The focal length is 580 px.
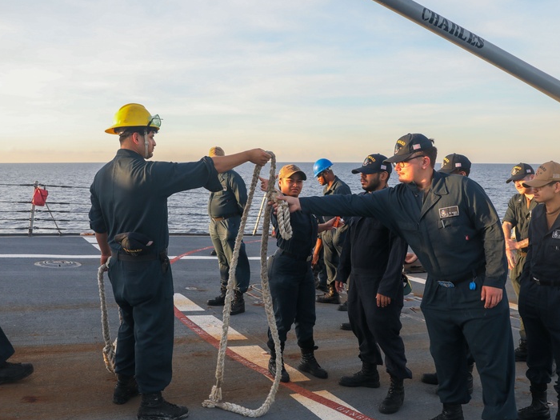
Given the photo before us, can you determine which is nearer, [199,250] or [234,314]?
[234,314]

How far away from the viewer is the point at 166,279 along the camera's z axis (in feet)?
13.6

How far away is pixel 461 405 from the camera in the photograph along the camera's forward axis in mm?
4494

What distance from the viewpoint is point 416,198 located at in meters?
4.18

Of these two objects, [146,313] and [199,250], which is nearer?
[146,313]

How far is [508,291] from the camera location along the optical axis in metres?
9.95

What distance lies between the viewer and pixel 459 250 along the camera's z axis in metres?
3.93

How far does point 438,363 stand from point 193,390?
194 centimetres

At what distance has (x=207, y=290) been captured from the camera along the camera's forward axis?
865cm

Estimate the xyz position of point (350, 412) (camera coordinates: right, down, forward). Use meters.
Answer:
(0.54, 1.54, 4.43)

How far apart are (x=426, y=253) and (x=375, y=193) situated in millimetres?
624

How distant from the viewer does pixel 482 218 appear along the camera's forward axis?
3877 millimetres

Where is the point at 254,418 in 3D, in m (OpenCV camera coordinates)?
(-0.18, 1.52, 4.20)

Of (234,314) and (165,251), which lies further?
(234,314)

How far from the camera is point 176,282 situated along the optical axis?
900 cm

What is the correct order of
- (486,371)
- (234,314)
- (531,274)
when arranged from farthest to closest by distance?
(234,314), (531,274), (486,371)

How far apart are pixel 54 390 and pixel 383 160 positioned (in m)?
3.42

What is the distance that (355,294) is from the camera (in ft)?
16.8

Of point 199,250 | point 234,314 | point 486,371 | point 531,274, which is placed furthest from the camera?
point 199,250

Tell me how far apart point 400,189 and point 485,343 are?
1.21 m

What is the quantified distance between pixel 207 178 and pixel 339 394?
7.22 ft

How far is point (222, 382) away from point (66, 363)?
1469 mm

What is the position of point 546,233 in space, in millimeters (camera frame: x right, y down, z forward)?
(2078, 181, 4584)
